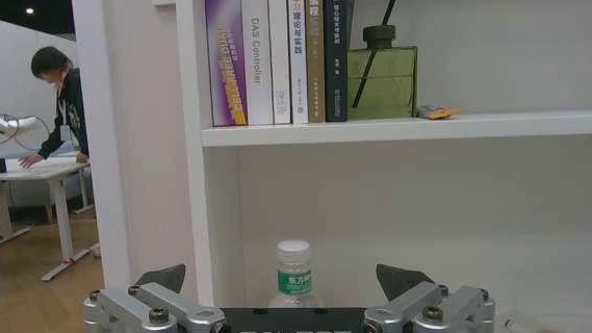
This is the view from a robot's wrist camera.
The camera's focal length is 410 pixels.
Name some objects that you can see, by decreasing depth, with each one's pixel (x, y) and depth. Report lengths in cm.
- green glass diffuser bottle: [382, 78]; 52.4 cm
- clear plastic bottle: [294, 275]; 48.1 cm

